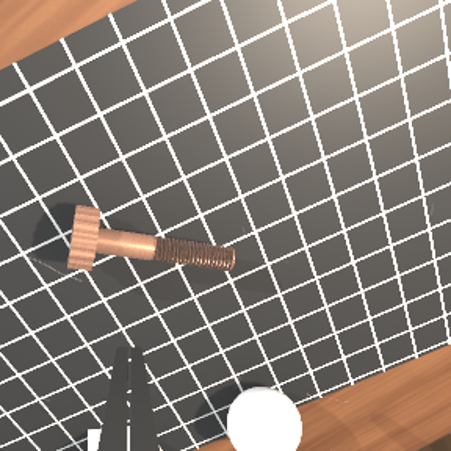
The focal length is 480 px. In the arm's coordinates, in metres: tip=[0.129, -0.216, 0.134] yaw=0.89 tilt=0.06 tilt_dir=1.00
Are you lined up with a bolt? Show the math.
Bolt: pixel (138, 246)
Going straight down, the gripper lands at: (120, 250)
Gap right in the image ≈ 0.008 m
Gap up in the image ≈ 0.001 m
Image right, in the arm's axes = (cos(yaw), sin(yaw)) = (cos(0.89), sin(0.89)) = (0.629, 0.777)
Image up, in the arm's axes = (-sin(yaw), cos(yaw)) = (-0.777, 0.629)
Move = gap right × image right + gap up × image up = 0.008 × (0.629, 0.777) + 0.001 × (-0.777, 0.629) = (0.004, 0.007) m
New position = tip + move = (0.129, -0.216) + (0.004, 0.007) = (0.133, -0.209) m
Distance to move = √(0.004² + 0.007²) = 0.008 m
Lined up (within 0.02 m)? 0.008 < 0.02, so yes
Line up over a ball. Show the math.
Ball: pixel (263, 425)
Going straight down, the gripper lands at: (120, 250)
Gap right in the image ≈ 0.075 m
Gap up in the image ≈ -0.102 m
Image right, in the arm's axes = (cos(yaw), sin(yaw)) = (cos(0.89), sin(0.89)) = (0.629, 0.777)
Image up, in the arm's axes = (-sin(yaw), cos(yaw)) = (-0.777, 0.629)
Move = gap right × image right + gap up × image up = 0.075 × (0.629, 0.777) + (-0.102) × (-0.777, 0.629) = (0.126, -0.006) m
New position = tip + move = (0.129, -0.216) + (0.126, -0.006) = (0.255, -0.222) m
Distance to move = √(0.126² + (-0.006)²) = 0.126 m
Lined up to begin with (within 0.02 m)? 0.126 ≥ 0.02, so no
